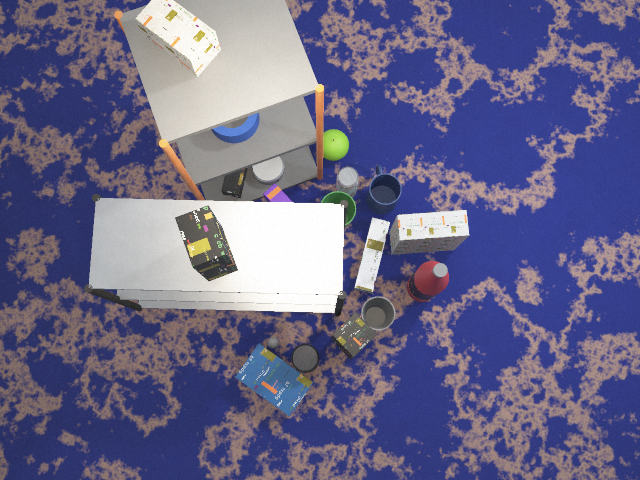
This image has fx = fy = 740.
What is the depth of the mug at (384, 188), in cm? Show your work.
Actual size ≈ 10.6 cm
Edge pixels: (376, 213), (390, 174)
Size in the image = √((390 - 376)² + (213 - 174)²) = 41 px
Depth = focal length · actual size / size in the image = 740 · 10.6 / 41 = 191.3 cm
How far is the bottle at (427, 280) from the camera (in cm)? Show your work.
Actual size ≈ 7.2 cm
Edge pixels: (417, 270), (439, 292)
Size in the image = √((439 - 417)² + (292 - 270)²) = 31 px
Depth = focal length · actual size / size in the image = 740 · 7.2 / 31 = 171.9 cm
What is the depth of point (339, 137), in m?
1.88
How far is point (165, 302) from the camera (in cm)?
186.2
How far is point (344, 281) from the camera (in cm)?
188.1
